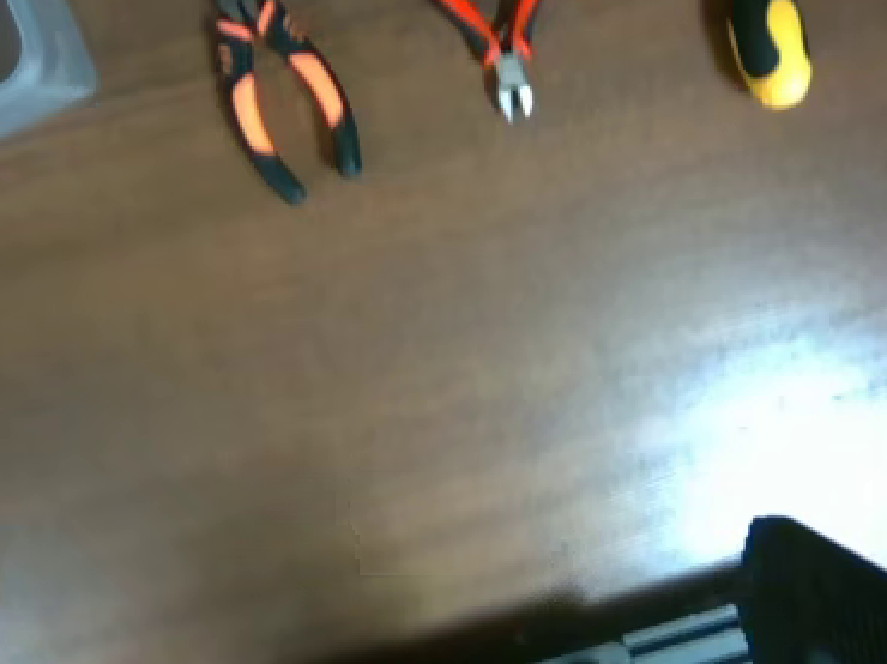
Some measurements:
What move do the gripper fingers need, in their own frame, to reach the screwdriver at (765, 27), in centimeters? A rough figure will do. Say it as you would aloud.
Right: eighteen centimetres, up: three centimetres and forward: thirty centimetres.
